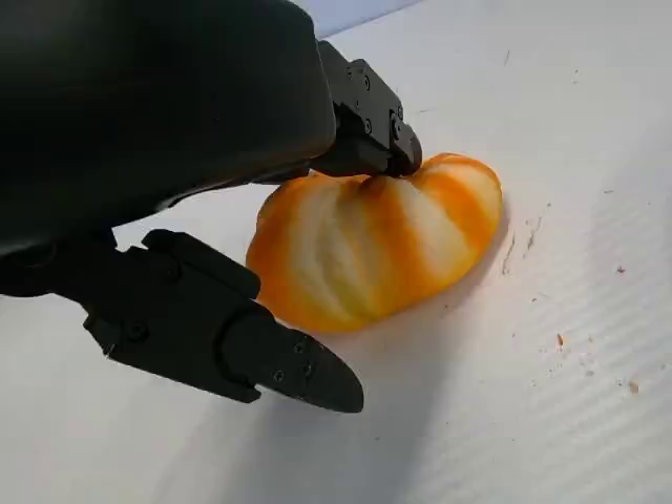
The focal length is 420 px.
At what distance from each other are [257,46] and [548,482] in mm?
123

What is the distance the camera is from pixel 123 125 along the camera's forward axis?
5.5cm

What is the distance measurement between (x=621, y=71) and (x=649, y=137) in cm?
5.9

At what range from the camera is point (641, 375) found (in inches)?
4.51

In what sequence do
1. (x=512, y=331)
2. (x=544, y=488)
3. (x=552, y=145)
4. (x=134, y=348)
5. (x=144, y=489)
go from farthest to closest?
(x=552, y=145) → (x=144, y=489) → (x=512, y=331) → (x=544, y=488) → (x=134, y=348)

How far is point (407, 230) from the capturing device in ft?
0.481

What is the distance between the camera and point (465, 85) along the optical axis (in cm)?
27.5

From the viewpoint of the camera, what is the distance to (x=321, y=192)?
6.18 inches

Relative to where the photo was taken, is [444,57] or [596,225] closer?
[596,225]

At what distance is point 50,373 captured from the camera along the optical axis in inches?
10.57

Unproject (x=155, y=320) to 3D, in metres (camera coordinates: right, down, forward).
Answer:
(-0.038, 0.014, 0.085)

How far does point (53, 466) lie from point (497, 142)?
0.918 feet

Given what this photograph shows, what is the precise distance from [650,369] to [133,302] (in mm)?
134

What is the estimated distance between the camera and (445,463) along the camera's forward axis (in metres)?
0.122

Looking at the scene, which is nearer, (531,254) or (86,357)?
(531,254)

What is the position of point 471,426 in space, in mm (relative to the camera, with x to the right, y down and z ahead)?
(40, 53, 126)

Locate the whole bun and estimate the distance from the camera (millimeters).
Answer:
(373, 245), 149 millimeters

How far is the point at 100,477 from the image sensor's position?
0.183 m
